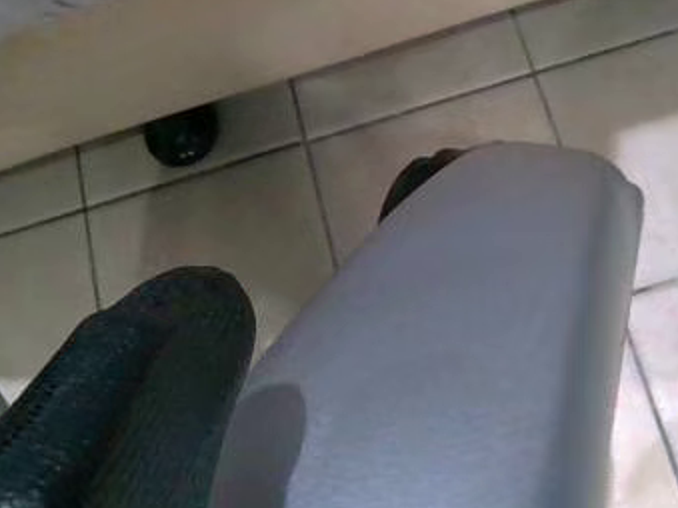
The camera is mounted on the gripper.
Which is closer to the camera if you compare the spot at (275, 173) and the spot at (673, 429)?
[a] the spot at (275, 173) [b] the spot at (673, 429)
-> [b]
For this image, determine the depth of the spot at (543, 33).
[a] 657 mm [b] 313 mm [c] 1377 mm [d] 149 mm
-> [a]
Tell me if the spot at (383, 67) is farther away than the spot at (485, 343).
[a] No [b] Yes
-> [b]
For this image, determine the depth of the spot at (261, 227).
[a] 287 mm [b] 438 mm [c] 667 mm
-> [c]
Give me the range from the camera to the spot at (203, 335).
[a] 87 mm [b] 255 mm [c] 439 mm [d] 149 mm
-> [a]
The spot at (261, 227) and the spot at (203, 335): distance?
[a] 584 mm [b] 962 mm
-> [a]
